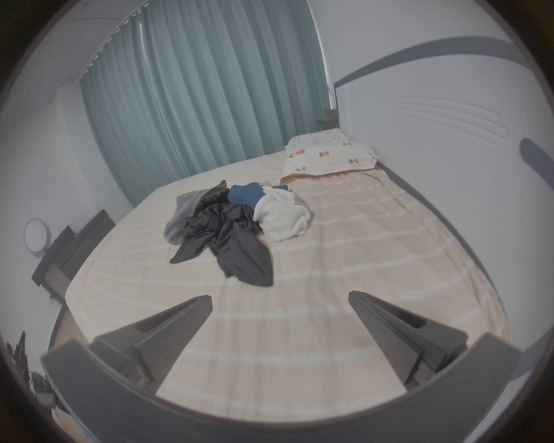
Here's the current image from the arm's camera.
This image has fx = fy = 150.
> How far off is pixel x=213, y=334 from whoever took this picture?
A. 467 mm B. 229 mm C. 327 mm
B. 229 mm
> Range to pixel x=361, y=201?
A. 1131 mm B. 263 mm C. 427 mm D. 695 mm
C. 427 mm
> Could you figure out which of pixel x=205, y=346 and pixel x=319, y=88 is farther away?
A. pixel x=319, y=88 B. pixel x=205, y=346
A. pixel x=319, y=88
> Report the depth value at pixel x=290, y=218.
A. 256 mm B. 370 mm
B. 370 mm
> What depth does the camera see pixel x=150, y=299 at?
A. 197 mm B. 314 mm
B. 314 mm
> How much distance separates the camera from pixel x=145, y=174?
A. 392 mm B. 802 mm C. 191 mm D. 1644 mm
D. 1644 mm
